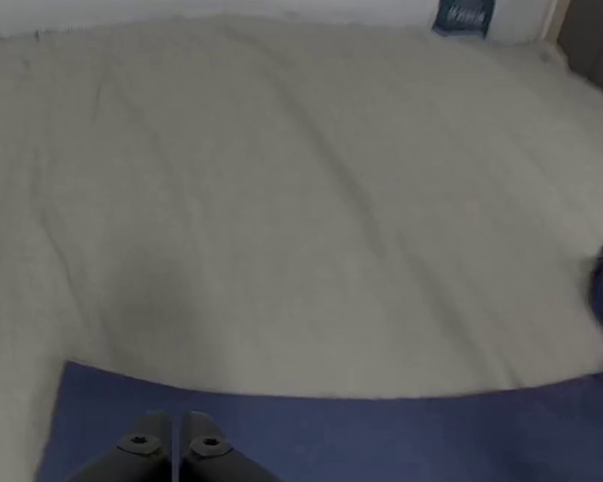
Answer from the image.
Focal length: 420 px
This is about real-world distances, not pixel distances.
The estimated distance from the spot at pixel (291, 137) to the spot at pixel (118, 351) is 0.282 meters.
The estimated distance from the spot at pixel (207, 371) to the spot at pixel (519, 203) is 0.377 meters.
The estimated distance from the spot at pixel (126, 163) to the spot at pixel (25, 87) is 0.227 meters.
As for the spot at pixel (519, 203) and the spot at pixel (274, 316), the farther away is the spot at pixel (519, 203).
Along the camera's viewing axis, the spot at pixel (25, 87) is 0.422 meters out.
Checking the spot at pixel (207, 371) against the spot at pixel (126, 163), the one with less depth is the spot at pixel (207, 371).
